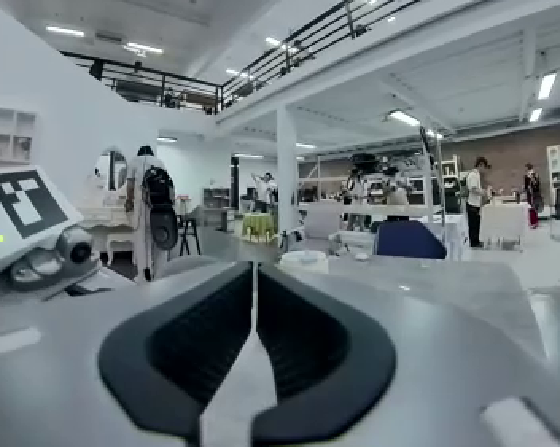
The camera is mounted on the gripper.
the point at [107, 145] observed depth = 2.74 meters.
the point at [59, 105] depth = 2.12 meters.
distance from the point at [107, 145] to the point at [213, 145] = 3.14 meters.
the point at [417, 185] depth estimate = 2.42 meters.
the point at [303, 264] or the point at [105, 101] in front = The point at [303, 264].
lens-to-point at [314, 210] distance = 2.83 meters.
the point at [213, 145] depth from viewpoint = 5.64 meters.
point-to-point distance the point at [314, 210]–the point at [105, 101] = 3.29 meters.
